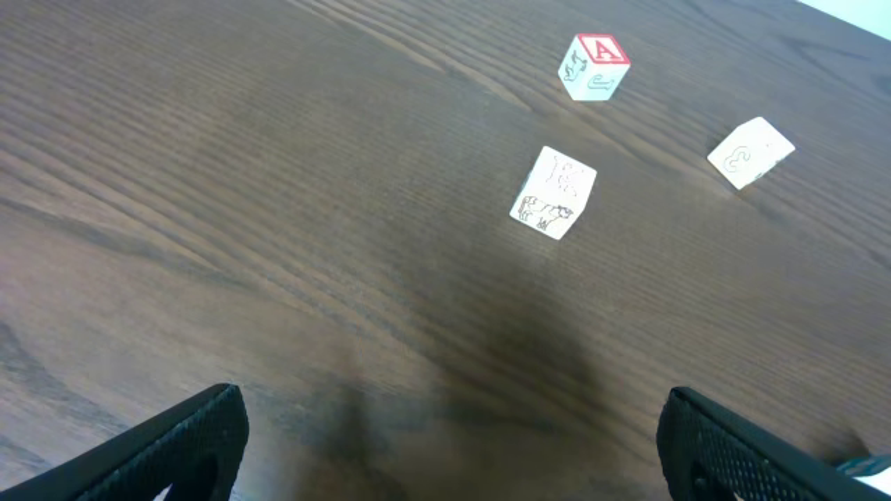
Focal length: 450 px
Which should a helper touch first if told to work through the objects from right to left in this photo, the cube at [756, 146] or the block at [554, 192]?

The cube.

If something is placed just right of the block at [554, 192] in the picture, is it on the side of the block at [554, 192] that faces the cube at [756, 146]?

Yes.

